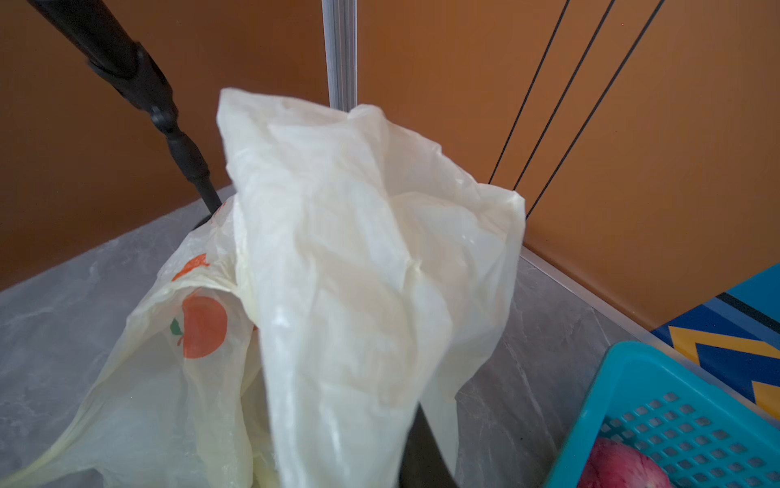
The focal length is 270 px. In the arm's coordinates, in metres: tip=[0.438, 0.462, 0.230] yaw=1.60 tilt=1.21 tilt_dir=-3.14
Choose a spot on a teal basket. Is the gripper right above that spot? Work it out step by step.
Teal basket: pixel (651, 405)
Going straight down, the gripper lands at: (370, 466)
Gap right in the image ≈ 0.236 m
Gap up in the image ≈ 0.034 m
Image right, in the arm's axes = (cos(yaw), sin(yaw)) = (cos(1.60), sin(1.60)) = (-0.029, 1.000)
Image up, in the arm's axes = (-sin(yaw), cos(yaw)) = (-1.000, -0.029)
Move = gap right × image right + gap up × image up = 0.236 × (-0.029, 1.000) + 0.034 × (-1.000, -0.029) = (-0.041, 0.235) m
New position = tip + move = (0.438, 0.462) + (-0.041, 0.235) = (0.397, 0.697) m
Distance to move = √((-0.041)² + 0.235²) = 0.239 m
Lined up (within 0.02 m)? 0.239 ≥ 0.02, so no
